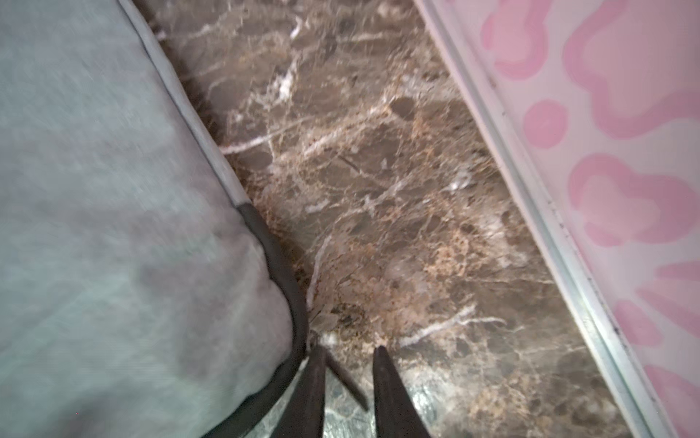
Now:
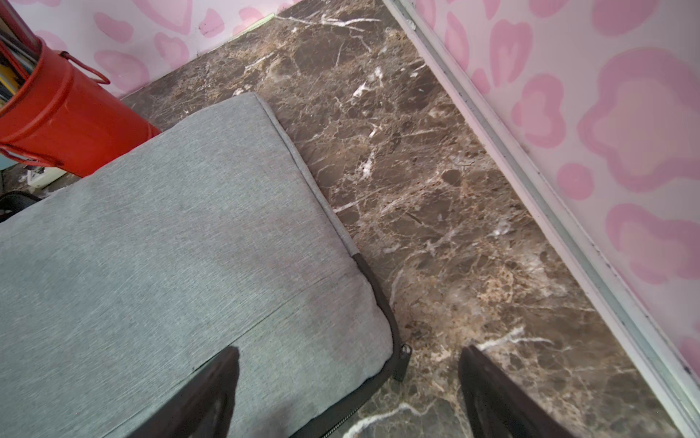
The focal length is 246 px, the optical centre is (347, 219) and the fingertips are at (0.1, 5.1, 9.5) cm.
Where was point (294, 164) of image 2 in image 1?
[146, 58]
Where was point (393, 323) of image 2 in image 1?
[297, 306]
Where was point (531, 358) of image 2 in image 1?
[480, 342]
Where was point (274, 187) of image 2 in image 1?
[102, 92]
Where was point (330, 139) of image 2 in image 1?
[230, 36]
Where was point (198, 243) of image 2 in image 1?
out of view
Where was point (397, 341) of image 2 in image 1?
[300, 331]
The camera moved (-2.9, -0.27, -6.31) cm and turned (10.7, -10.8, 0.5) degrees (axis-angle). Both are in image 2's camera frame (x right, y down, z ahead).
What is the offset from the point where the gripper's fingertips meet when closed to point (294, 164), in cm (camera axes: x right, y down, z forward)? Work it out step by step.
In image 1: (146, 58)
Lens distortion: small
Corrected for the turn = (146, 58) rotated by (-10.7, 10.8, -0.5) degrees = (226, 132)
Parallax in x = 226 - 294 = -68 px
Pixels from centre = 226 - 347 = -121 px
Depth = (focal length * move right - pixels from centre * move ahead) / parallax = (246 * (-2.9) - (-121) * (-6.31)) / (-68) = (-713.4 - 763.51) / (-68) = -1476.91 / (-68) = 21.7 cm
Right of the camera ≈ -4.7 cm
Down from the camera ≈ -4.6 cm
From the fingertips = (right, down, depth) - fingertips = (-4.7, -4.6, 21.7) - (0.1, 5.1, 9.5) = (-4.8, -9.7, 12.2) cm
If I closed now, would that point be between the fingertips? no
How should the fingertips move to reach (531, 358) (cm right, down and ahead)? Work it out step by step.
In image 1: (480, 342)
Lens distortion: small
Corrected for the turn = (480, 342) rotated by (-10.7, 10.8, -0.5) degrees = (574, 430)
Parallax in y = 430 - 358 = 72 px
Pixels from centre = 430 - 219 = 211 px
Depth = (focal length * move down - pixels from centre * move ahead) / parallax = (246 * (-0.27) - 211 * (-6.31)) / 72 = (-66.42 - (-1331.41)) / 72 = 1264.99 / 72 = 17.6 cm
Right of the camera ≈ 13.3 cm
Down from the camera ≈ 9.3 cm
From the fingertips = (right, down, depth) - fingertips = (13.3, 9.3, 17.6) - (0.1, 5.1, 9.5) = (13.2, 4.2, 8.1) cm
If I closed now, would that point be between the fingertips? no
